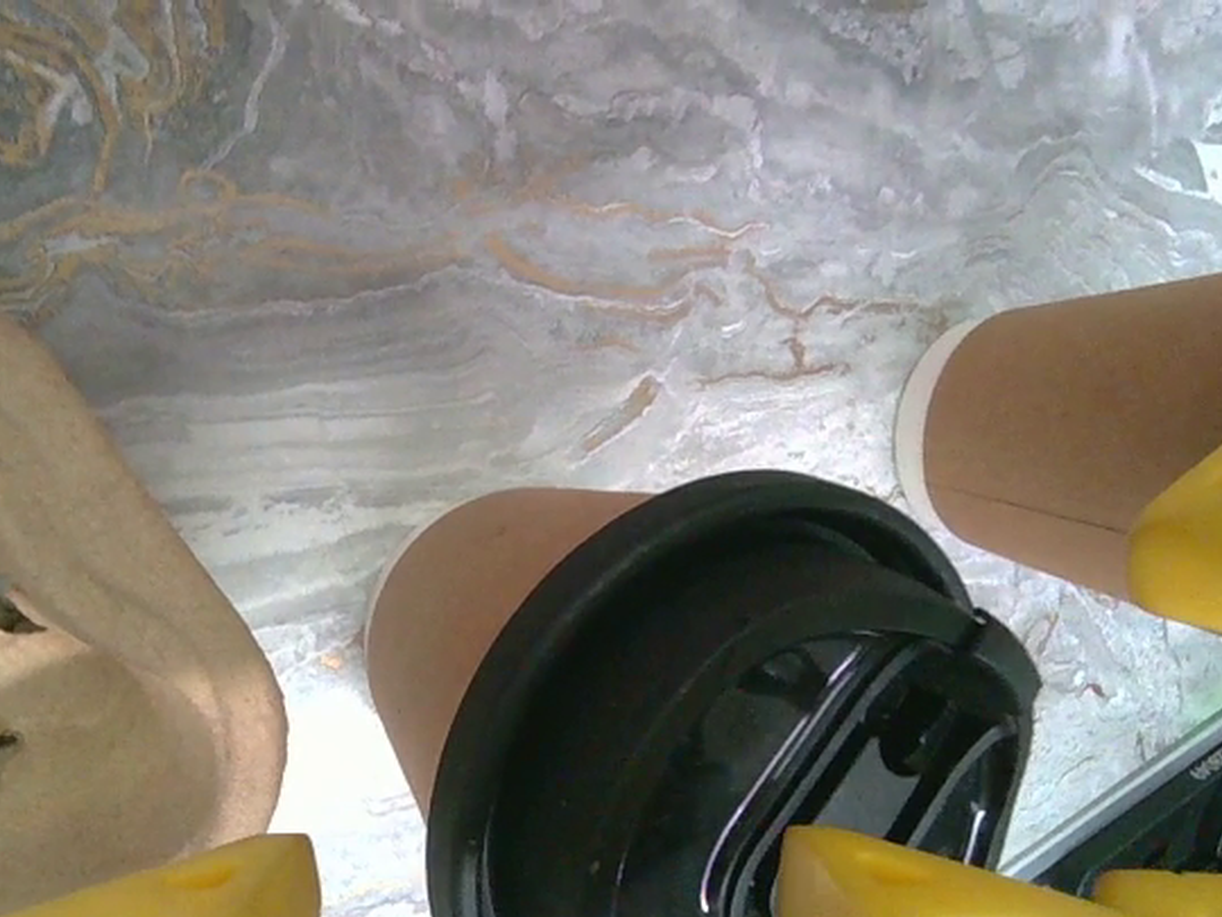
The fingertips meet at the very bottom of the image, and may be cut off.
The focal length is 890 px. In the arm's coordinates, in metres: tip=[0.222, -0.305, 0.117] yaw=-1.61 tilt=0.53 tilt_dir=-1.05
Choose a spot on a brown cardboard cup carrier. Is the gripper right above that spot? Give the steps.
Brown cardboard cup carrier: pixel (39, 712)
Where the gripper would land: (535, 870)
Gap right in the picture ≈ -0.051 m
Gap up in the picture ≈ -0.001 m
Picture right, in the arm's axes = (cos(yaw), sin(yaw)) = (cos(-1.61), sin(-1.61)) = (-0.039, -0.999)
Picture up, in the arm's axes = (-sin(yaw), cos(yaw)) = (0.999, -0.039)
Move = gap right × picture right + gap up × picture up = -0.051 × (-0.039, -0.999) + (-0.001) × (0.999, -0.039) = (0.001, 0.051) m
New position = tip + move = (0.222, -0.305) + (0.001, 0.051) = (0.223, -0.254) m
Length of the move = √(0.001² + 0.051²) = 0.051 m
Lined up (within 0.02 m)? 0.051 ≥ 0.02, so no
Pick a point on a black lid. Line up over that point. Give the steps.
Black lid: pixel (759, 655)
Where the gripper would land: (535, 870)
Gap right in the picture ≈ 0.023 m
Gap up in the picture ≈ 0.023 m
Picture right, in the arm's axes = (cos(yaw), sin(yaw)) = (cos(-1.61), sin(-1.61)) = (-0.039, -0.999)
Picture up, in the arm's axes = (-sin(yaw), cos(yaw)) = (0.999, -0.039)
Move = gap right × picture right + gap up × picture up = 0.023 × (-0.039, -0.999) + 0.023 × (0.999, -0.039) = (0.022, -0.024) m
New position = tip + move = (0.222, -0.305) + (0.022, -0.024) = (0.244, -0.329) m
Length of the move = √(0.022² + (-0.024)²) = 0.033 m
Lined up before the move (within 0.02 m)? 0.033 ≥ 0.02, so no
